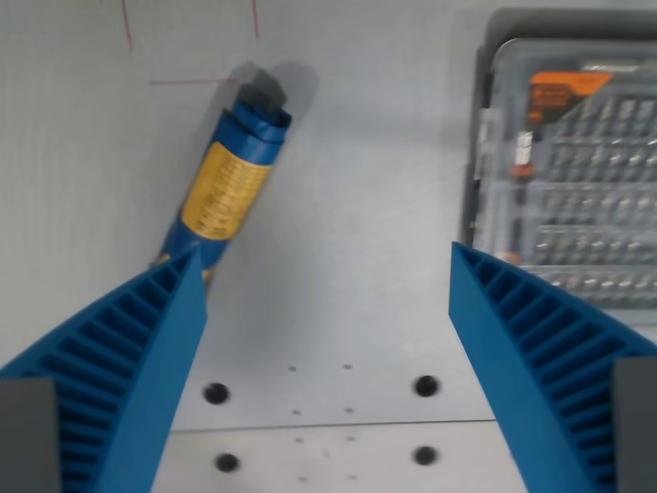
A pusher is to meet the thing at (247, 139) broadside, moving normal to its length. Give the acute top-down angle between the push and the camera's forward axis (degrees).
63°
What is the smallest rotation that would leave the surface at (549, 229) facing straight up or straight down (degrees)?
1°
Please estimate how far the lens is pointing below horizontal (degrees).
63°
